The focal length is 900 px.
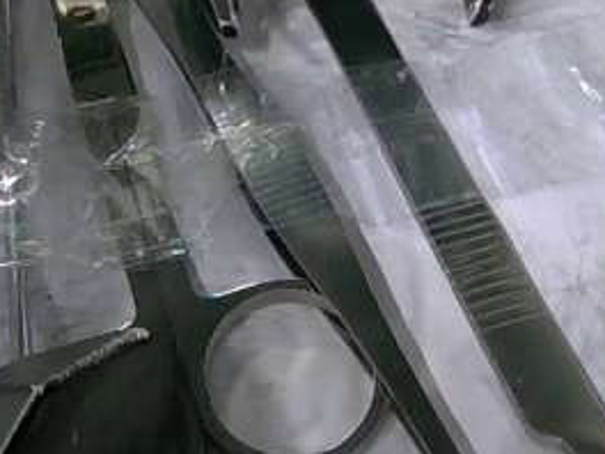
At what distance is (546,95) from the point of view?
135mm

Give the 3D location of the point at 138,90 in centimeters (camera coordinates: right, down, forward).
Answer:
(-2.5, -2.1, 14.4)

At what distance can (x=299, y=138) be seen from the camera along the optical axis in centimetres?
13.1

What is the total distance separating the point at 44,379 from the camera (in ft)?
0.26

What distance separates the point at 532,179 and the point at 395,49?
3.5 centimetres

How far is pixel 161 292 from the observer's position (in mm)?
115

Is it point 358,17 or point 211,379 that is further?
point 358,17

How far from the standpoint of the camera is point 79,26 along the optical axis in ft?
0.51

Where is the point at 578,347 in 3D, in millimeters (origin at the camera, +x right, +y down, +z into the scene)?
(33, 14, 103)

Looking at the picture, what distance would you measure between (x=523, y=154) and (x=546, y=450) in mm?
47

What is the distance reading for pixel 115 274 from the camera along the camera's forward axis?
118 mm

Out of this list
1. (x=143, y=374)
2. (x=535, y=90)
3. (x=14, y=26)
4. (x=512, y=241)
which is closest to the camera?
(x=143, y=374)

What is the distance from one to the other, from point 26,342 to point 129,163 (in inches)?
1.29

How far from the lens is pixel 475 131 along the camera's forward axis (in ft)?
0.43

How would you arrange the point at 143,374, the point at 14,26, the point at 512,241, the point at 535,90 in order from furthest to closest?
the point at 14,26 > the point at 535,90 > the point at 512,241 > the point at 143,374

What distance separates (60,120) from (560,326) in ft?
0.27

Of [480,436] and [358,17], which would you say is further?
[358,17]

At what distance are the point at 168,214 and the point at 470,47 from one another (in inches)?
2.21

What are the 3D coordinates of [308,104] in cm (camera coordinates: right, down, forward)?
(0.1, -1.8, 13.6)

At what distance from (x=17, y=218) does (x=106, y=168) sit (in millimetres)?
14

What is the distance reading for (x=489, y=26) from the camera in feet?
0.49

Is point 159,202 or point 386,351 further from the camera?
point 159,202

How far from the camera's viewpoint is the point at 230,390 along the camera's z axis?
104 millimetres
